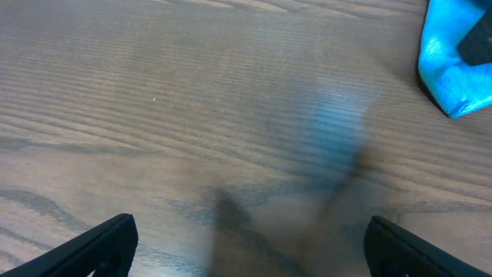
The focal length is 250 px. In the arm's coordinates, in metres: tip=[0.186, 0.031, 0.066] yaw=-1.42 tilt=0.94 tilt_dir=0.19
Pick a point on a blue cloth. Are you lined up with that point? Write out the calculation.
Blue cloth: pixel (458, 81)
Spot straight below the gripper: (251, 246)
Gap right in the picture ≈ 0.160 m
Gap up in the picture ≈ 0.114 m
Picture right, in the arm's axes = (cos(yaw), sin(yaw)) = (cos(-1.42), sin(-1.42)) = (0.150, -0.989)
Picture up, in the arm's axes = (-sin(yaw), cos(yaw)) = (0.989, 0.150)
Move = gap right × picture right + gap up × picture up = 0.160 × (0.150, -0.989) + 0.114 × (0.989, 0.150) = (0.137, -0.141) m
Goal = tip + move = (0.186, 0.031) + (0.137, -0.141) = (0.323, -0.110) m
Distance to move = √(0.137² + (-0.141)²) = 0.197 m
Lined up (within 0.02 m)? 0.197 ≥ 0.02, so no
